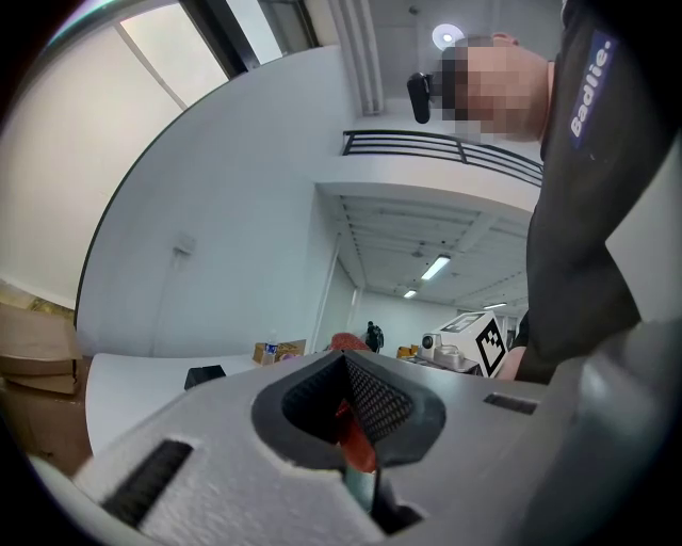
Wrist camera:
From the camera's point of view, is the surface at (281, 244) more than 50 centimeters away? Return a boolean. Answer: true
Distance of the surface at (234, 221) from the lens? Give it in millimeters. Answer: 805 millimeters.
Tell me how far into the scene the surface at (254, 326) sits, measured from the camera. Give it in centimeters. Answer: I'd say 105.6 centimeters.
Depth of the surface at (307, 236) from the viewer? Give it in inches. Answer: I'd say 66.9 inches.
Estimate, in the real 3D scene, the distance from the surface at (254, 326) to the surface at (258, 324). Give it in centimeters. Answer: Roughly 4.5 centimeters in a straight line.
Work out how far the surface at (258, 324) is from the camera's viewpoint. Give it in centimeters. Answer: Maybe 109.9 centimeters.
